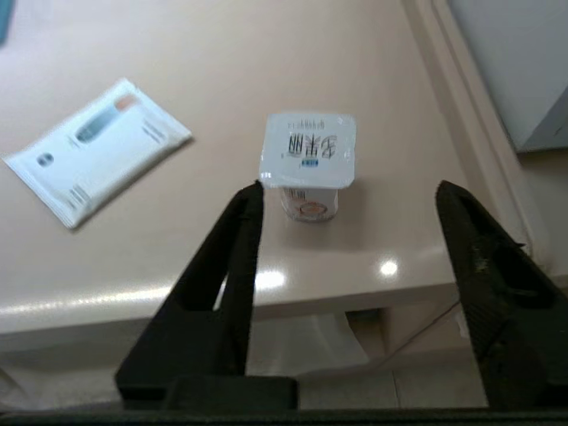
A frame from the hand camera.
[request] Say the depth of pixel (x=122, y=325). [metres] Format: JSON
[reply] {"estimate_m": 0.277}
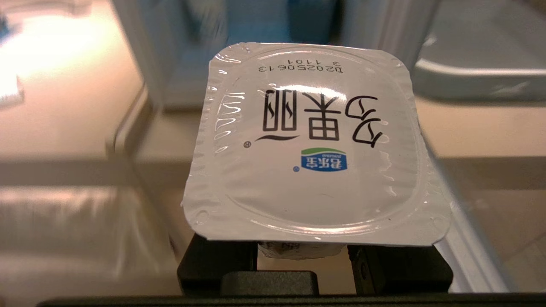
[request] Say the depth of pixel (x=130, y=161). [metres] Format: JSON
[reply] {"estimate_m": 0.419}
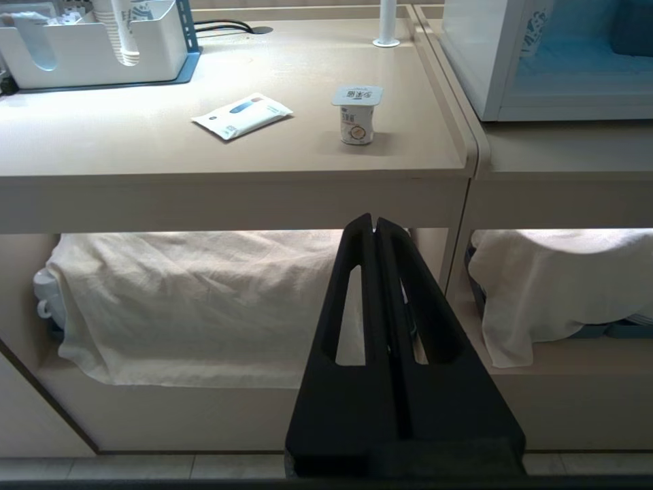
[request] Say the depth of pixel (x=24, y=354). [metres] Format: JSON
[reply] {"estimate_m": 0.884}
